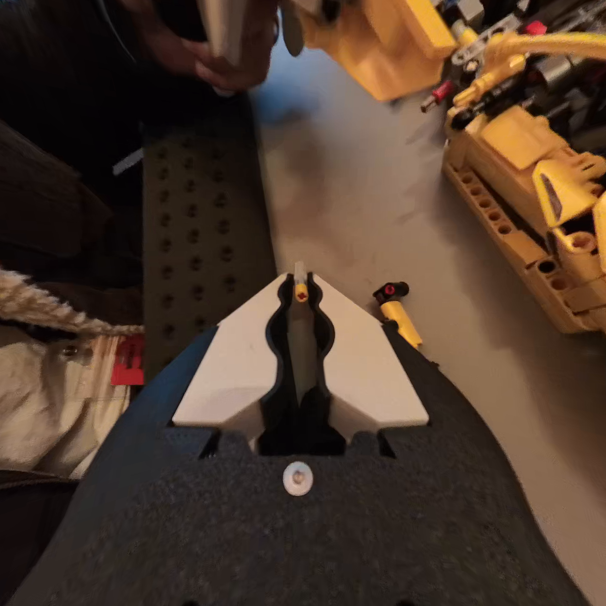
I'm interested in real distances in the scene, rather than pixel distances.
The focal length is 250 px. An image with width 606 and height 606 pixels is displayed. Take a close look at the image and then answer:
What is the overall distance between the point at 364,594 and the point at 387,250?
13.7 cm

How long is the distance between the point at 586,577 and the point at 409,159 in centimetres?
19.9

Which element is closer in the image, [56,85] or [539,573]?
[539,573]

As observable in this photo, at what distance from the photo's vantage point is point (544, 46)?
0.082 m

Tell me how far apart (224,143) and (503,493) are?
9.07 inches

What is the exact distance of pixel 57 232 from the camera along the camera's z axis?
208 mm

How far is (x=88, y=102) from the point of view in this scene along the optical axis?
0.238 m

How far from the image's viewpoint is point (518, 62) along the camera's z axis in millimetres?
94

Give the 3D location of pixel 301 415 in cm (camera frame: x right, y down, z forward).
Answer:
(-0.1, 6.4, 14.4)

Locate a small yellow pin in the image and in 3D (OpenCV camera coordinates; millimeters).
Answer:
(301, 292), at (-1, -5, 131)

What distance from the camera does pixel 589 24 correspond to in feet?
0.290

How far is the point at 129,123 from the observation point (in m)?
0.267

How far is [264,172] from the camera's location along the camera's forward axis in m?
0.194

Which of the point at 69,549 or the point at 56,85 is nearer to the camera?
the point at 69,549

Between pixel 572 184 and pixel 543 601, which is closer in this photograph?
pixel 543 601

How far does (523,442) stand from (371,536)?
106mm

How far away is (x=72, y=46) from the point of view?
7.86 inches

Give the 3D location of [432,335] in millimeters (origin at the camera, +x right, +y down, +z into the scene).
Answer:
(66, 16, 129)
